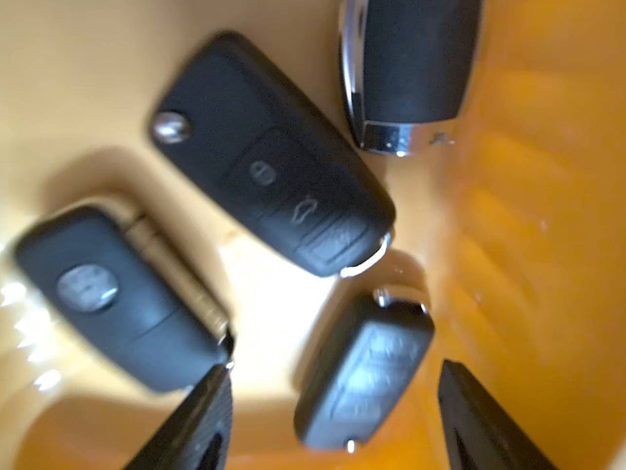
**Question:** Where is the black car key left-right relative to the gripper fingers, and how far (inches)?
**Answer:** Right by 0.5 inches

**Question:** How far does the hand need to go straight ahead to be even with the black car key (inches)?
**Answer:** 0.6 inches

